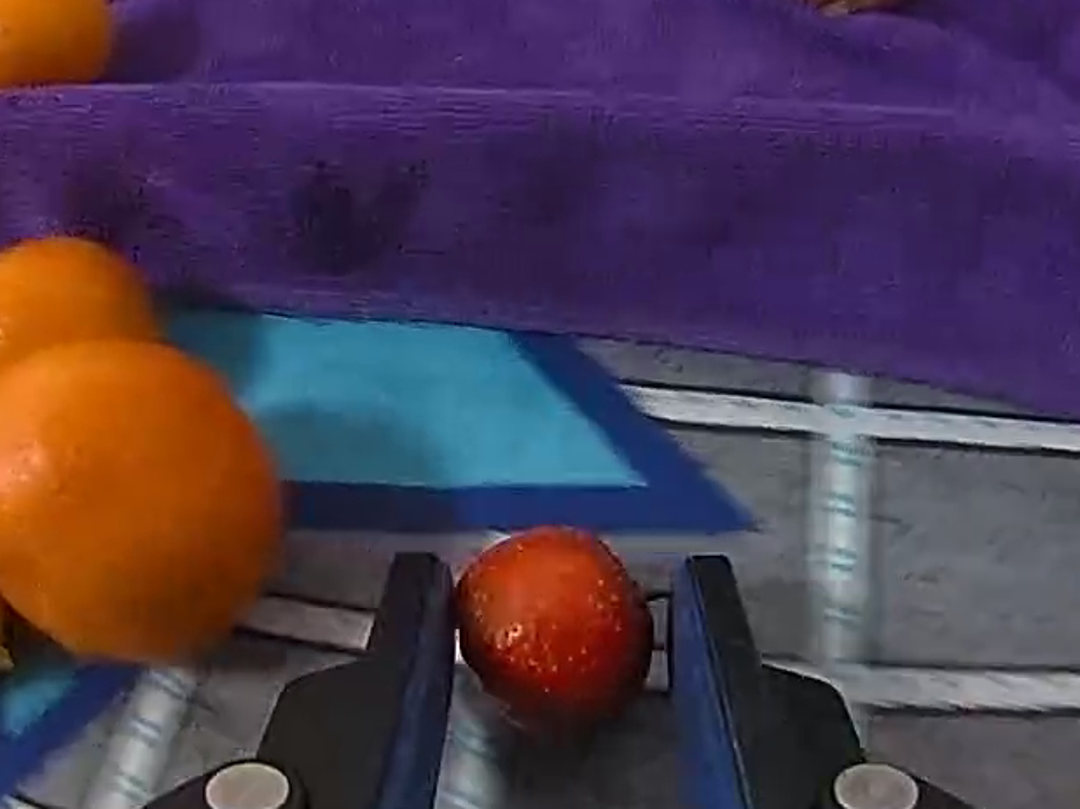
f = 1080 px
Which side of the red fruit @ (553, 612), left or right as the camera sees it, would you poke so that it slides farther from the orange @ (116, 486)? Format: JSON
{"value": "left"}

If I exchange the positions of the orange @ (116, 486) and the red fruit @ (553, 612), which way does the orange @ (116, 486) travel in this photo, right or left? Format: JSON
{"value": "right"}

